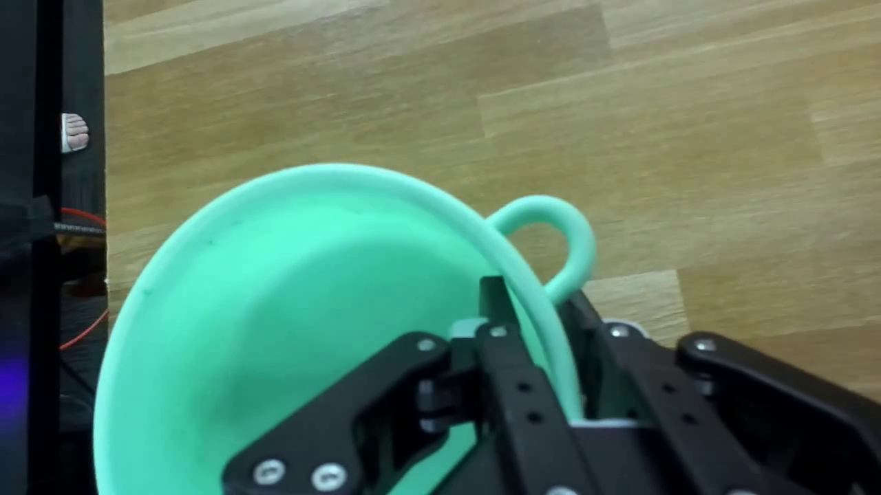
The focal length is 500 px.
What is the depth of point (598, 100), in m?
0.194
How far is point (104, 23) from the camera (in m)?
0.252
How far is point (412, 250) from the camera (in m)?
0.179
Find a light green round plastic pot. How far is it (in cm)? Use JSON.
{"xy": [332, 260], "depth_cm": 18.1}
